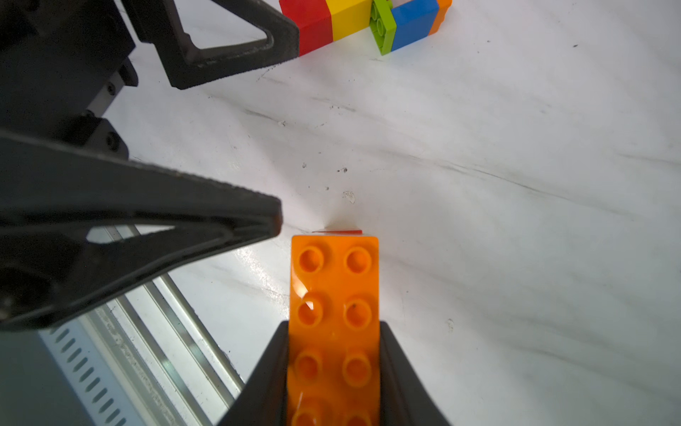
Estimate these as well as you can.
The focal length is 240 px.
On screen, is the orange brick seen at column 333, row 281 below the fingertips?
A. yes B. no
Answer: B
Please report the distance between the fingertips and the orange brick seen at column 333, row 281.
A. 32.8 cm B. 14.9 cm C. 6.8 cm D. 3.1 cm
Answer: D
